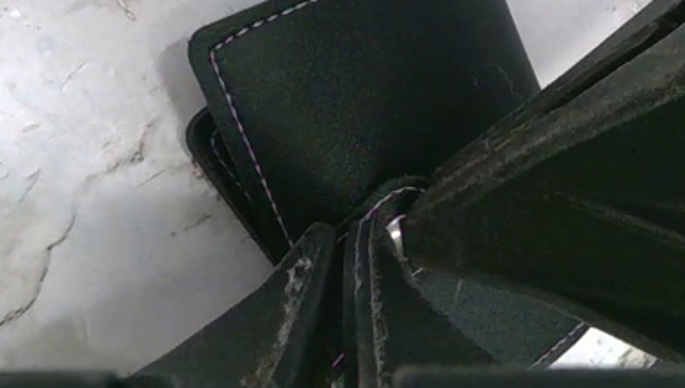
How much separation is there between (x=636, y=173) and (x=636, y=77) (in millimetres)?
15

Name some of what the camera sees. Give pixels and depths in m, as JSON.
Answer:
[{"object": "card holder", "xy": [367, 73], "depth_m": 0.152}]

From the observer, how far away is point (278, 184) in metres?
0.146

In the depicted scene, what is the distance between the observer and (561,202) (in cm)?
12.4

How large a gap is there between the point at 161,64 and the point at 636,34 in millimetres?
83

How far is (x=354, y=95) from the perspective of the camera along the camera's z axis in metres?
0.151

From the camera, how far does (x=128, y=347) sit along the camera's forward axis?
0.148 meters

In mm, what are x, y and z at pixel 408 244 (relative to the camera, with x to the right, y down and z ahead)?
(13, 10, 150)

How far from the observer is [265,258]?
162 millimetres

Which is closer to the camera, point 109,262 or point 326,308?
point 326,308

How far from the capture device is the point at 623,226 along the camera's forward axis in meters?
0.120

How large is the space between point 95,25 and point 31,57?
12 mm

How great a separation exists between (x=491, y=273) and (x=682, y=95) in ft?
0.179

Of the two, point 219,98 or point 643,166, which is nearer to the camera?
point 643,166

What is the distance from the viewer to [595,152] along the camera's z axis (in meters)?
0.115

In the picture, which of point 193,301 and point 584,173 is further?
point 193,301

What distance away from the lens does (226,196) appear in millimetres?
151

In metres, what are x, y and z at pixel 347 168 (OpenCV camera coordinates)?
(0.001, -0.005, 0.153)
